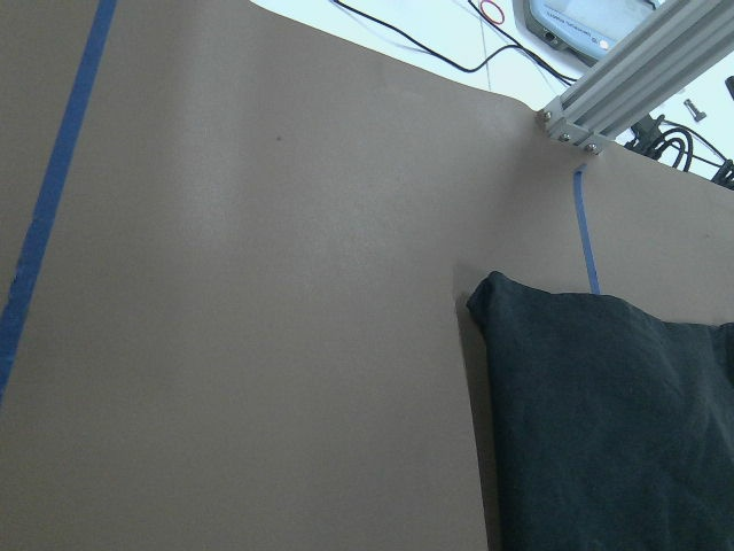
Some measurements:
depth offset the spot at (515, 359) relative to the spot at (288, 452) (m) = 0.090
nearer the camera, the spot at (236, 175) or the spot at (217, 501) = spot at (217, 501)
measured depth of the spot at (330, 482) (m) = 0.290
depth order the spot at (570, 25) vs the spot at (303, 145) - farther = spot at (570, 25)
